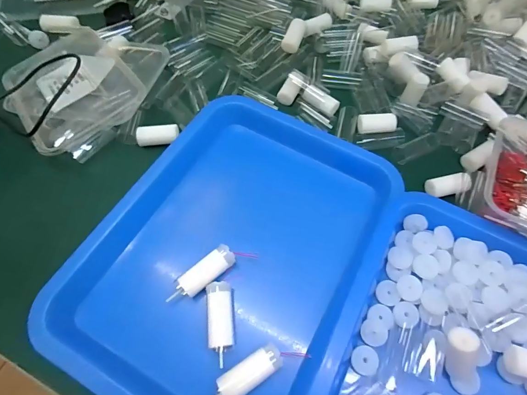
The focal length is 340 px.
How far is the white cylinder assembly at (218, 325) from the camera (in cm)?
27.1
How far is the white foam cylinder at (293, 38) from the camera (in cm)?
43.3
